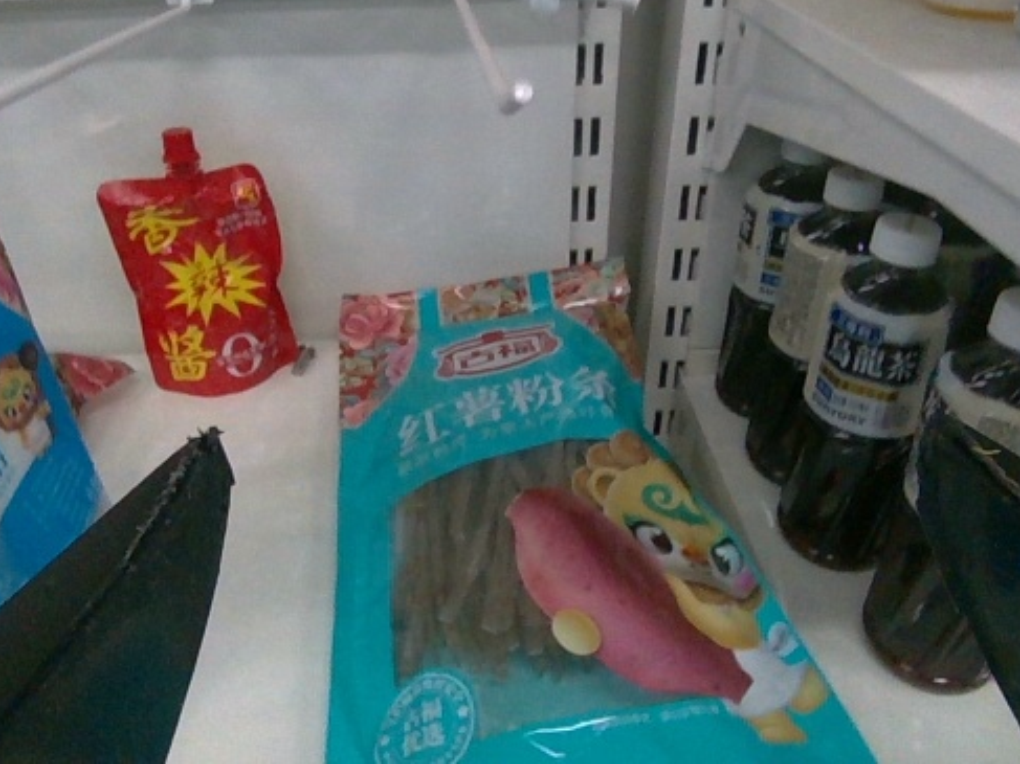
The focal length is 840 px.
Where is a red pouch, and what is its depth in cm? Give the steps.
Pixel: (202, 285)
Edges: (130, 283), (280, 236)
Size in the image = sqrt((280 - 130)^2 + (283 - 236)^2) = 157 px
Actual size: about 9.5 cm
Distance = focal length * actual size / size in the image = 840 * 9.5 / 157 = 50.8 cm
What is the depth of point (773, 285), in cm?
55.0
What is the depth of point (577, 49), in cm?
53.6
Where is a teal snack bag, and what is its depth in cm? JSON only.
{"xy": [568, 578], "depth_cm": 36.0}
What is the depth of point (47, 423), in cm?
36.6
